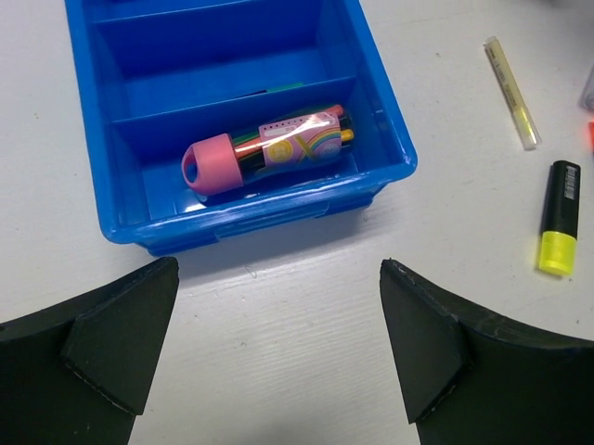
1. camera to the thin stick near (510, 93) distance pls
Answer in cm. Leave out the unit.
34.6
2. What's the z-distance of pixel (357, 362) from the camera, in cm? Leave out the unit.
28.4
3. Can you see whether the yellow highlighter near (561, 231) or pixel (394, 323) is farther from the camera?
yellow highlighter near (561, 231)
